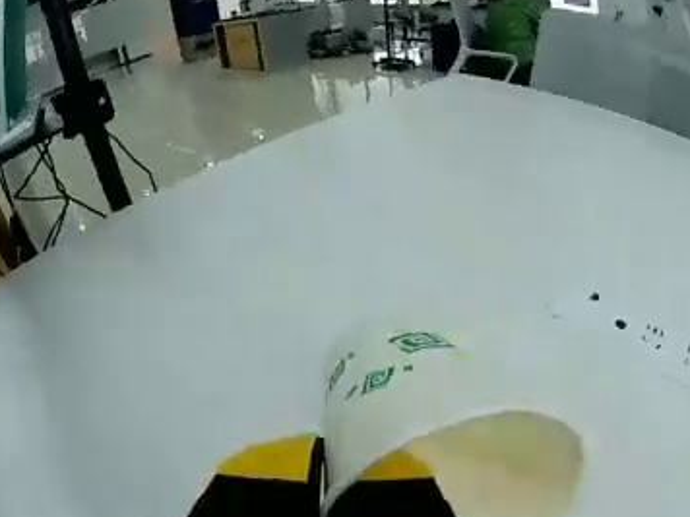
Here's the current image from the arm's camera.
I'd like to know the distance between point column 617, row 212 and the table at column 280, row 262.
Roughly 37.2 centimetres.

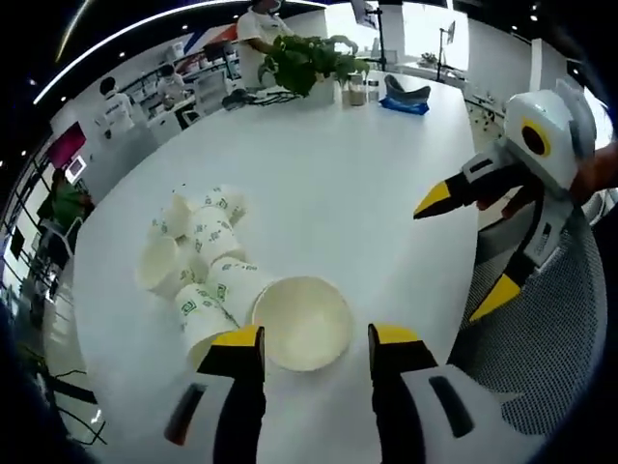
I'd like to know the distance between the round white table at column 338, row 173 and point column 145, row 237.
Roughly 43.2 centimetres.

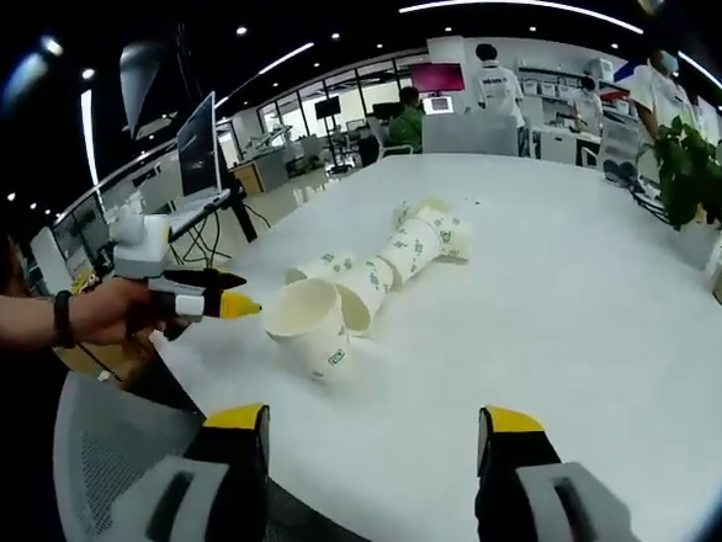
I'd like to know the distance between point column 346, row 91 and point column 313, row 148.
Roughly 154.3 centimetres.

